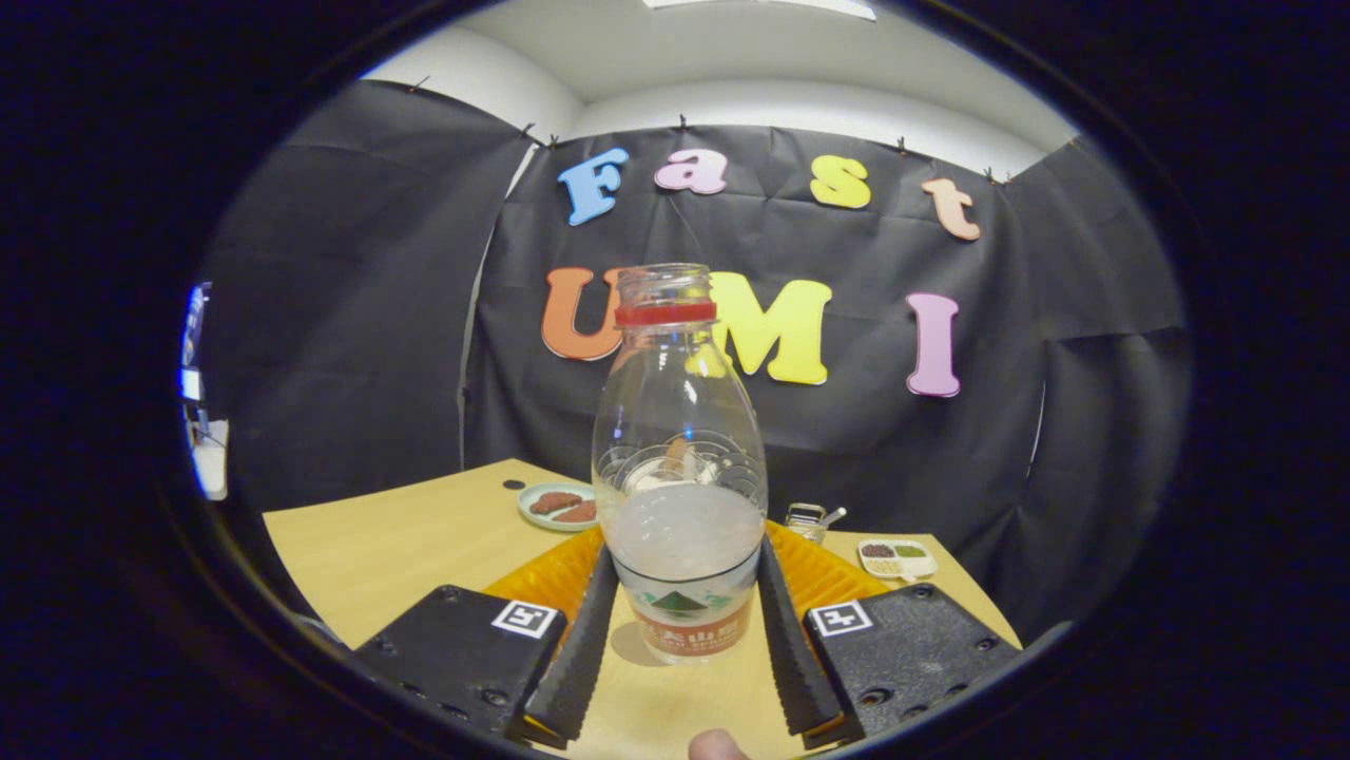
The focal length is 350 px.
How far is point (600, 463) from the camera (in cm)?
11.1
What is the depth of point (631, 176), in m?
1.001
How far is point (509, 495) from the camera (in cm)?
69.6
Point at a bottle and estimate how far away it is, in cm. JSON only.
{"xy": [677, 447], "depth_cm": 10.0}
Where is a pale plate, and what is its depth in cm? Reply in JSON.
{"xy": [527, 497], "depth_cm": 67.7}
